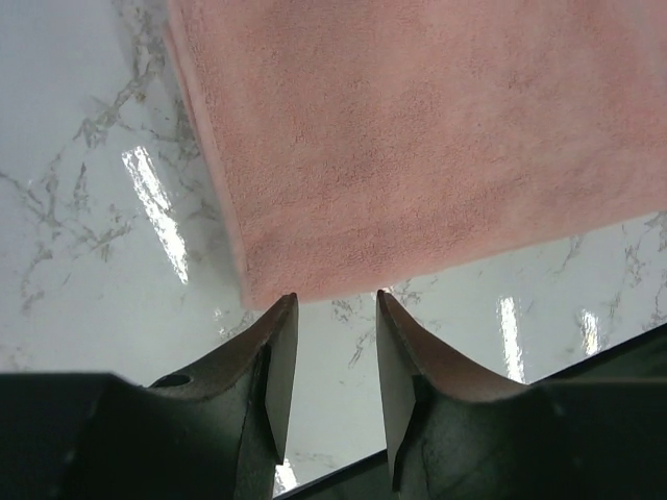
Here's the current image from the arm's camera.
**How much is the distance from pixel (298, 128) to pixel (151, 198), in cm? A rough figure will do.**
Around 9 cm.

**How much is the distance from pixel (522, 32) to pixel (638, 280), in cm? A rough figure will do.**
Around 24 cm.

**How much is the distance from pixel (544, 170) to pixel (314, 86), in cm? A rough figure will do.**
Around 15 cm.

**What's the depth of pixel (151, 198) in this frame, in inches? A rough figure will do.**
I'd say 9 in.

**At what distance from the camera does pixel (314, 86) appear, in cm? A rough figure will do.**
About 22 cm.

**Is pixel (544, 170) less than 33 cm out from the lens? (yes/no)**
Yes.

